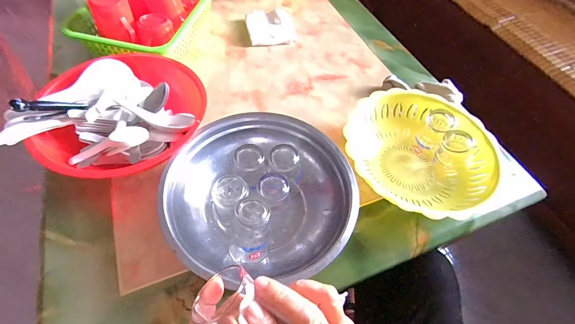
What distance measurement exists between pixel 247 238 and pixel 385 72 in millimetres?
466

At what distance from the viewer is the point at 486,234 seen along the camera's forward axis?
2.988ft

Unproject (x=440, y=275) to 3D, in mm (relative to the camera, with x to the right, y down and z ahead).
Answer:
(266, 198, 505)

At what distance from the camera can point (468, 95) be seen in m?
1.165

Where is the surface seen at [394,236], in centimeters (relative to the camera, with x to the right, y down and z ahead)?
(16.4, 11.4, 44.4)

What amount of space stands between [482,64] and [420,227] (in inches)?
33.65

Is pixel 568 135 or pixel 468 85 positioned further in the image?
pixel 468 85

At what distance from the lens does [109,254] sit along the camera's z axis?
397 mm

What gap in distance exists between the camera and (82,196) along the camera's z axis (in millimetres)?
439

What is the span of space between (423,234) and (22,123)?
595 millimetres

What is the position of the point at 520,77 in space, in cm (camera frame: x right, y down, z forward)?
(72.6, -26.5, 90.4)

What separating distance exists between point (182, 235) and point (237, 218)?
88 millimetres

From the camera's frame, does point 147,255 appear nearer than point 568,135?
Yes

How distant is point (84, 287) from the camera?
374mm

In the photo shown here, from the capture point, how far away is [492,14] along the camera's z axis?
96.1 cm

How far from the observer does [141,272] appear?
0.386 m

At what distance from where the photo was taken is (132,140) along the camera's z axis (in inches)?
16.74

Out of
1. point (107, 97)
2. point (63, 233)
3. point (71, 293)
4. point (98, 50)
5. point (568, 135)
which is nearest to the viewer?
point (71, 293)

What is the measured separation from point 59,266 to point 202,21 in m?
0.593

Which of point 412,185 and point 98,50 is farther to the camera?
point 98,50

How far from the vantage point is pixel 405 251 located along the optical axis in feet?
1.420

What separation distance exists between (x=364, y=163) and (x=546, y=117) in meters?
0.781

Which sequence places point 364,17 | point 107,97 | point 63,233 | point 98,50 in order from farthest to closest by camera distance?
point 364,17 > point 98,50 > point 107,97 > point 63,233
